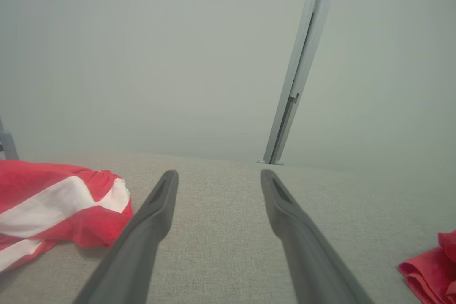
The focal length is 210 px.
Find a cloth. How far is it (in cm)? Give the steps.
Position in the image: (28, 205)
Opposite edges: (8, 160), (42, 252)
Size in pixels = √((42 − 8)² + (252 − 160)²) = 98 px
True size ≈ 10.4 cm
Distance = focal length × true size / size in pixels = 210 × 10.4 / 98 = 22.3 cm
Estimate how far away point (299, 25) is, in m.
0.617
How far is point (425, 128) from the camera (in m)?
0.769
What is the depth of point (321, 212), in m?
0.332
